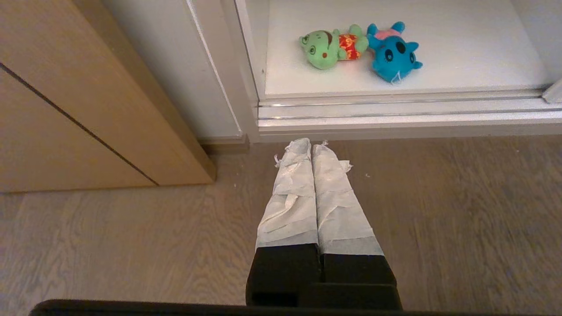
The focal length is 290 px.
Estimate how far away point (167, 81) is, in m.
0.58
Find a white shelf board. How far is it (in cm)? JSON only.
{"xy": [477, 54], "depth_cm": 83.1}
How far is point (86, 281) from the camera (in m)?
0.72
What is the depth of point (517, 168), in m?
0.76
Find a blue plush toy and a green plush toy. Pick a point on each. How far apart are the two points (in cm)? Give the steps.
Blue plush toy: pixel (395, 62), depth ≈ 74.4 cm
Green plush toy: pixel (328, 47), depth ≈ 77.5 cm
Offset in the image plane ≈ 17.9 cm
Depth offset = 77.5 - 74.4 = 3.1 cm
Total distance = √(offset in the image plane² + depth offset²) = √(17.9² + 3.1²) = 18.2 cm
